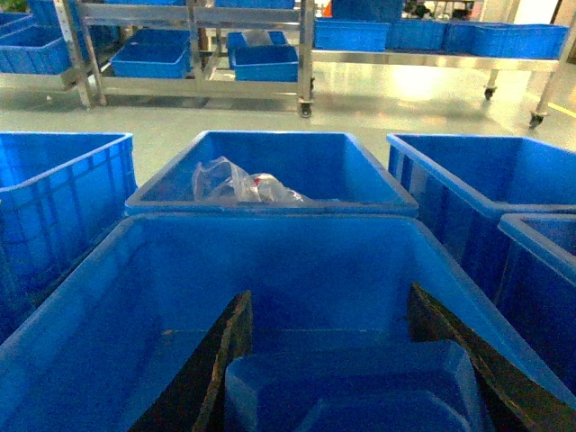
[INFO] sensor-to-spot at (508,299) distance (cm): 40.2
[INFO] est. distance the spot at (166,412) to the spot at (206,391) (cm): 0.7
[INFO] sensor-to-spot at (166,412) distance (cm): 6.1
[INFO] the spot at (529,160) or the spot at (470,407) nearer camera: spot at (470,407)
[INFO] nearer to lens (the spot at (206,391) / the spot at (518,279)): spot at (206,391)
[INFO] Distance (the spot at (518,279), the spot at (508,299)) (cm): 3.1
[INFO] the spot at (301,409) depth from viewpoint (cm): 6.3
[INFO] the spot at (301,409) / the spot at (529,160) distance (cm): 95.8
